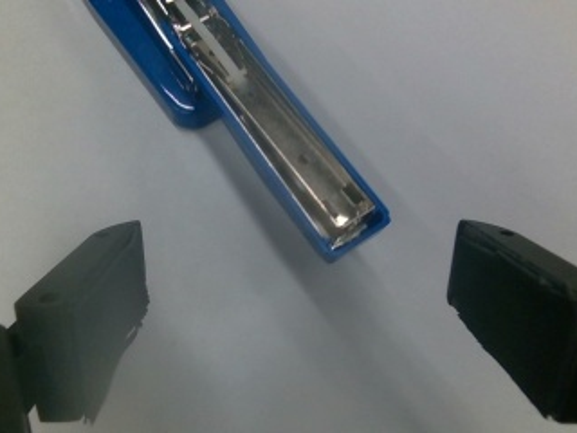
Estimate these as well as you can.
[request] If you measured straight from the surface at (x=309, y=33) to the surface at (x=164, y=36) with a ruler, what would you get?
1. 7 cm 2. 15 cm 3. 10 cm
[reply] 1
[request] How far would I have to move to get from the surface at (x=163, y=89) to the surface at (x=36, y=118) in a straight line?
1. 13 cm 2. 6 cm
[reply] 2
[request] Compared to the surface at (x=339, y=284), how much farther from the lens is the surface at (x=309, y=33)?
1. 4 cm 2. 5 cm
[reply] 1
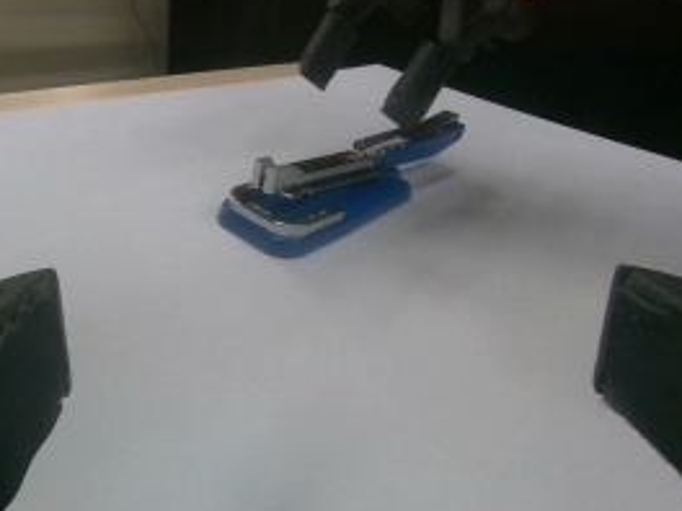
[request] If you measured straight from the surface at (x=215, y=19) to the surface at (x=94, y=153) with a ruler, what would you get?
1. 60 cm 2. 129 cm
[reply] 2
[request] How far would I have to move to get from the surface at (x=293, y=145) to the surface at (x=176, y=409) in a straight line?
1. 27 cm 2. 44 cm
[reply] 1
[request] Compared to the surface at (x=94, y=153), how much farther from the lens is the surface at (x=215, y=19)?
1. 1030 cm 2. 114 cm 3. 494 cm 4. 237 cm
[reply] 2
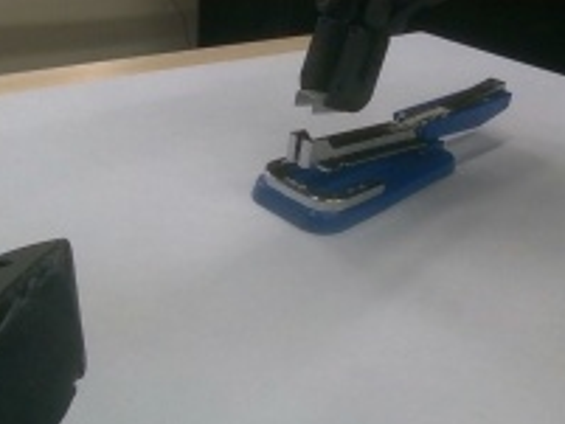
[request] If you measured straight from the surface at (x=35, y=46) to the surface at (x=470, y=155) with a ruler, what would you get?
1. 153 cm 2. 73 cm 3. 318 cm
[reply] 1
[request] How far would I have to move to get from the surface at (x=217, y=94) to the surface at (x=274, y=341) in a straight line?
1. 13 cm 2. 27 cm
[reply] 2
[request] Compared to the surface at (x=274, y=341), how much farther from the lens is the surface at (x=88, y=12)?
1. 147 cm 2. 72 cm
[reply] 1
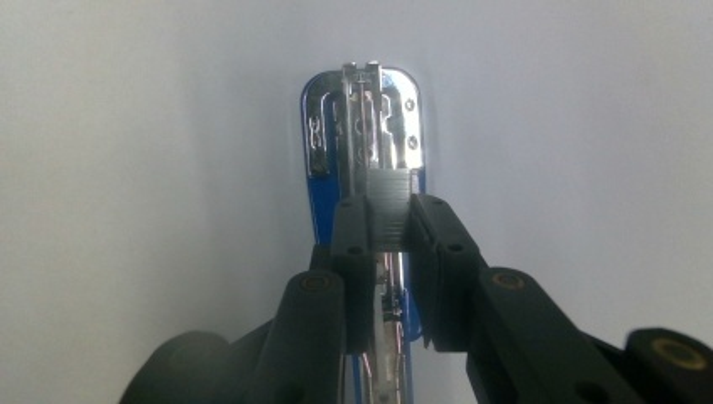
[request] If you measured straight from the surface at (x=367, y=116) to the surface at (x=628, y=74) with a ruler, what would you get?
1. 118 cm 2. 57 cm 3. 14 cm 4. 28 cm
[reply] 3
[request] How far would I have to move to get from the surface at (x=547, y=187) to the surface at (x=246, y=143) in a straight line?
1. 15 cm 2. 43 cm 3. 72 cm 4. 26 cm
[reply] 1
